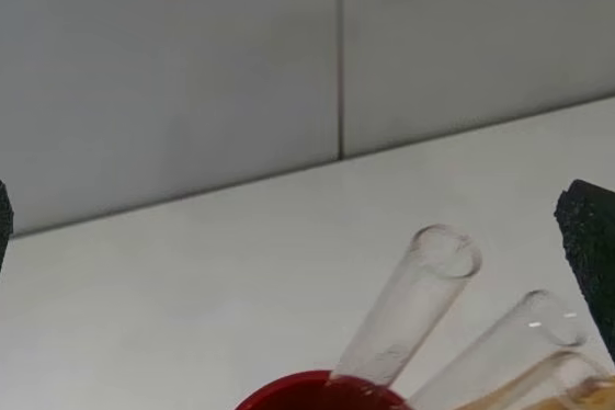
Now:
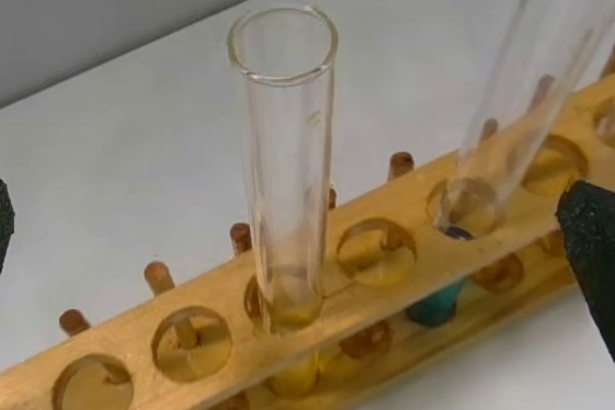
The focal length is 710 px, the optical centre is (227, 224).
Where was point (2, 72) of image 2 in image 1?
[420, 116]
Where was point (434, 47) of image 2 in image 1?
out of view
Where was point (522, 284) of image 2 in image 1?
out of view
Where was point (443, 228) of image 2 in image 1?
out of view
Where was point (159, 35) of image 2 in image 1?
[556, 105]
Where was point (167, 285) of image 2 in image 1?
out of view
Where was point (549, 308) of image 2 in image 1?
out of view
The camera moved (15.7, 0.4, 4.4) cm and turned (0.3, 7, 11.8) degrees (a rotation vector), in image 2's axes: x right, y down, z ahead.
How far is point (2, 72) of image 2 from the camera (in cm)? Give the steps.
Same point in image 1: (420, 116)
Lens distortion: small
Without the rotation = (420, 116) rotated by (-0.3, -7, -11.8) degrees = (305, 95)
Parallax in x = 305 - 2 = 303 px
Pixels from centre = 305 - 227 = 78 px
Depth = (focal length * move right - pixels from centre * move ahead) / parallax = (710 * 15.7 - 78 * 4.4) / 303 = (11147 - 343.2) / 303 = 10803.8 / 303 = 35.7 cm
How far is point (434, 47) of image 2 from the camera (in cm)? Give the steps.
Same point in image 1: out of view, so can't triangulate
Estimated depth ~ 35.2 cm
